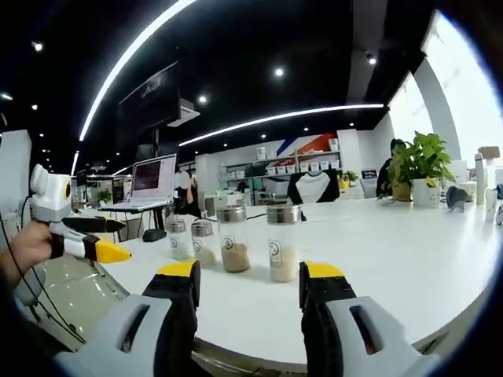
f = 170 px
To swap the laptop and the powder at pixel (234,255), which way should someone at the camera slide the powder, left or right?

left

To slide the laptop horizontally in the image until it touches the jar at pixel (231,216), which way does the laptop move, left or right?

right

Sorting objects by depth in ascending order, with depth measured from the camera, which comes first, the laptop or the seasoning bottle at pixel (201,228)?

the seasoning bottle

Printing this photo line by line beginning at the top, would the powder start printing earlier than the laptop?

no

